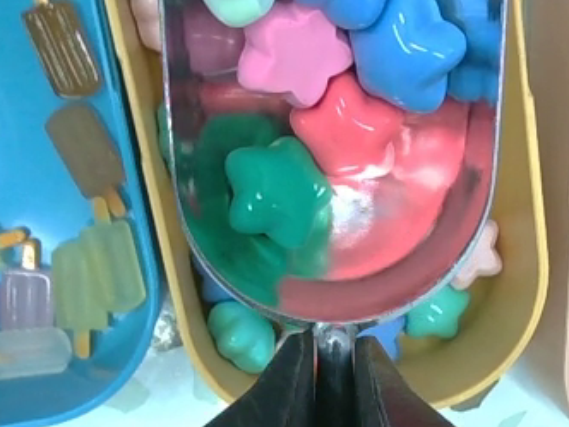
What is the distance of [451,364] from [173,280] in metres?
0.087

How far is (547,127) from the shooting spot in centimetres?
18.4

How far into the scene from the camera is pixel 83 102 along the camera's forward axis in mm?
205

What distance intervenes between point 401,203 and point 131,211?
100 millimetres

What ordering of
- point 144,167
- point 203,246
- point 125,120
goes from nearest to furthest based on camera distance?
point 203,246 → point 144,167 → point 125,120

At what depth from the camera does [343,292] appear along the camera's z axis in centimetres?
12.9

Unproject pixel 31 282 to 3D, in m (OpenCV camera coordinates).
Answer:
(-0.076, 0.021, 0.209)

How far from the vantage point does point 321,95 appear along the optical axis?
0.444 ft

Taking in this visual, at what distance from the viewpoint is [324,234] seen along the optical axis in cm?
13.8

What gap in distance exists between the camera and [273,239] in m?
0.138

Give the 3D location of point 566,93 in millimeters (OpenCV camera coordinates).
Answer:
(75, -32, 177)

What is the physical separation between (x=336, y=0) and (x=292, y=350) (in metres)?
0.065

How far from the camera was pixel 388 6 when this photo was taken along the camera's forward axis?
0.124 meters

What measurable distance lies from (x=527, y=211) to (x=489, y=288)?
0.111 ft

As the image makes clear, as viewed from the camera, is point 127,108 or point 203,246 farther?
point 127,108

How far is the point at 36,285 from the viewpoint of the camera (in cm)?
20.9

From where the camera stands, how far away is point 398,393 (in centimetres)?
10.3

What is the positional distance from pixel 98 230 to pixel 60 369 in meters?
0.044

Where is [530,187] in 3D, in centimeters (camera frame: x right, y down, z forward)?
(6.7, -0.7, 17.9)

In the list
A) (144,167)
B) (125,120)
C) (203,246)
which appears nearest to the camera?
(203,246)

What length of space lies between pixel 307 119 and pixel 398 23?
0.026 meters

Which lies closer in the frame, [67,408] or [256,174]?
[256,174]
